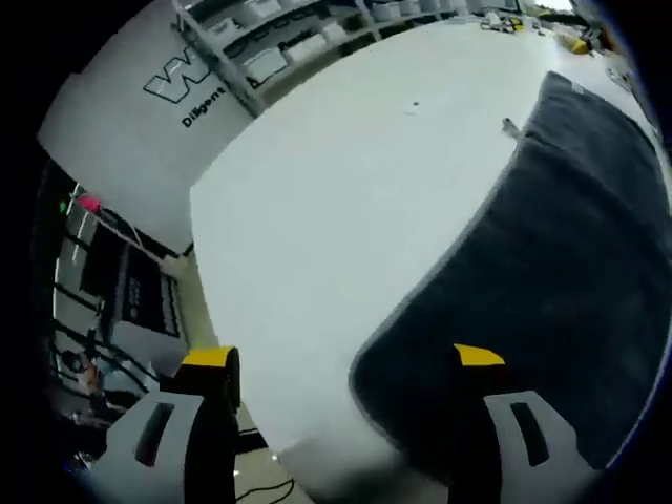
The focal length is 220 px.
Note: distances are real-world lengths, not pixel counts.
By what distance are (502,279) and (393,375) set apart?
121 millimetres

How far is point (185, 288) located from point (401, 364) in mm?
2331

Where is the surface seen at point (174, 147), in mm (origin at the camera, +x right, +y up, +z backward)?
(-1610, 1009, -1548)

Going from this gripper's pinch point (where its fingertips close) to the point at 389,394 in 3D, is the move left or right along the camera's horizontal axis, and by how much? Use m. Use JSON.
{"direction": "right", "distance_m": 0.042}

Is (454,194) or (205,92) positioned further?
(205,92)

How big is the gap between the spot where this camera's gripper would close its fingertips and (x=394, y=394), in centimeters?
8.3

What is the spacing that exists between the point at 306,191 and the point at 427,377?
27.5 cm

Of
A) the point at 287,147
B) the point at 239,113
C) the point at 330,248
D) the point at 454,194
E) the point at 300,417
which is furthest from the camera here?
the point at 239,113

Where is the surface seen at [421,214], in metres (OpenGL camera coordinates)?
(0.083, 0.037, -0.214)

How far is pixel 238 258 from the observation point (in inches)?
12.41

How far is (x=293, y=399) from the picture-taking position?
0.603ft

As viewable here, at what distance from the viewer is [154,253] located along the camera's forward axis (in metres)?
1.66

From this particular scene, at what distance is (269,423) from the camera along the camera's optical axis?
0.18 meters

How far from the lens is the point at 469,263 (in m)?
0.17

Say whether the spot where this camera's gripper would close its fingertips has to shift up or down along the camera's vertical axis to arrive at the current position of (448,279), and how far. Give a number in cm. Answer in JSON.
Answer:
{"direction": "up", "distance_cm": 2.6}

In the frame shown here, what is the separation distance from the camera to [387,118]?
0.32 m

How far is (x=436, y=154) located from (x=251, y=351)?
0.33 meters

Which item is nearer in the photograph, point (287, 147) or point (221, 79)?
point (287, 147)

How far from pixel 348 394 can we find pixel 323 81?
79.2 cm

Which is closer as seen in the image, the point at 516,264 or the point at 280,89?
the point at 516,264

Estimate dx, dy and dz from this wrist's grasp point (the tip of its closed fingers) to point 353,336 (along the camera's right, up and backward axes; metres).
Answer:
(0.015, -0.027, -0.067)

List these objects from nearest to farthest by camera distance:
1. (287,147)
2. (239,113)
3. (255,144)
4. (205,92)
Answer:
(287,147), (255,144), (205,92), (239,113)

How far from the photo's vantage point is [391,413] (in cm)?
14.1

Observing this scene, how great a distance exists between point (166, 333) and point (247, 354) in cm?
181.6

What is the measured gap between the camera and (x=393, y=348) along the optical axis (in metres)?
0.17

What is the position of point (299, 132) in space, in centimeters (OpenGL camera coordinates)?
(-8.6, 25.3, -42.3)

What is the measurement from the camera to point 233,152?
1.905 feet
